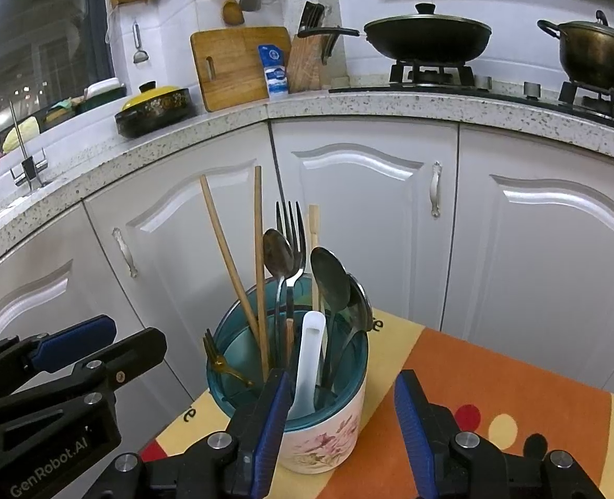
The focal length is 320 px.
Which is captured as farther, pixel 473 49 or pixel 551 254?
pixel 473 49

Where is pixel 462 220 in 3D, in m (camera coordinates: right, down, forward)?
(0.290, -0.062, 0.559)

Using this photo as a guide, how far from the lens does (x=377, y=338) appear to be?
1.236ft

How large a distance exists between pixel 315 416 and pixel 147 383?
0.623 m

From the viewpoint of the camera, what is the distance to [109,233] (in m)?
0.520

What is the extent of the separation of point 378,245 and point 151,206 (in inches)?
19.59

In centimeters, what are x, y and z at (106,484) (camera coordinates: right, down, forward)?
(-5.4, 5.6, 5.3)

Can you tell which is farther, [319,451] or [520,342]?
[520,342]

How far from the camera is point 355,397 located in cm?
19.1

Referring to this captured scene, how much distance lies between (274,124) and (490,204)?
0.518 meters

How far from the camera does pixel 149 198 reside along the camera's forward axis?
22.50 inches

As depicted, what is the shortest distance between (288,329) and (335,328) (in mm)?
39

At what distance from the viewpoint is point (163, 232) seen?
0.613 metres

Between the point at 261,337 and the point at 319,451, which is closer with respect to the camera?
the point at 319,451

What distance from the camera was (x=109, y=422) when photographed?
0.256 feet

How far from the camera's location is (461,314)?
2.152 feet

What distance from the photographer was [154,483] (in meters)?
0.061
